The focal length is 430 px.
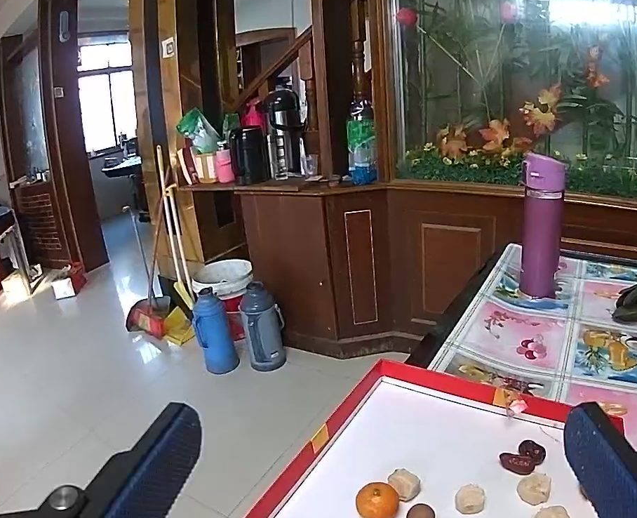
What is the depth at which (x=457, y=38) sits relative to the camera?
4.372 feet

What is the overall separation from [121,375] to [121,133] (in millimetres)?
4201

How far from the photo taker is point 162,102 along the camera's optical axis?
1991mm

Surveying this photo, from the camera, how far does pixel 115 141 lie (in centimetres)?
499.8

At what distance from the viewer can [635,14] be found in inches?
37.74

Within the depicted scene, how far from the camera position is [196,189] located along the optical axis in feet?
6.25

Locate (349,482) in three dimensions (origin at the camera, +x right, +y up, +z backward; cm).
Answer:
(2.1, -18.5, -32.4)

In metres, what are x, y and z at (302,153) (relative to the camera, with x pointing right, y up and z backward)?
(-0.077, 0.450, -1.808)

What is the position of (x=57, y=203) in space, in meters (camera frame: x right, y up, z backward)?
(-2.239, 0.489, -3.169)

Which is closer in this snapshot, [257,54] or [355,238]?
[355,238]

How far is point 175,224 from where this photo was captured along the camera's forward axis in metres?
2.09

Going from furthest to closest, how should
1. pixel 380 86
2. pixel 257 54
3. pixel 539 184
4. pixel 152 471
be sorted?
pixel 257 54
pixel 380 86
pixel 539 184
pixel 152 471

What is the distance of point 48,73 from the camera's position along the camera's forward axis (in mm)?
2748

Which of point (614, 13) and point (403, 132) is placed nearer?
point (614, 13)

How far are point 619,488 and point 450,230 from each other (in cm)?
151.6

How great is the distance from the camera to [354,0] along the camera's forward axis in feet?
5.25

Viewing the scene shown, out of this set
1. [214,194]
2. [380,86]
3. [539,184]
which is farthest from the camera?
[214,194]

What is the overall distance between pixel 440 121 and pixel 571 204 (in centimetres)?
56.1

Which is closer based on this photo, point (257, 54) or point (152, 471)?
point (152, 471)

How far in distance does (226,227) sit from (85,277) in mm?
1661

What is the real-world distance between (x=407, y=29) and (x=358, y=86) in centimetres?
34.7

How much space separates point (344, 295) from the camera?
1733 mm

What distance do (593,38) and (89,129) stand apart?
5.20m
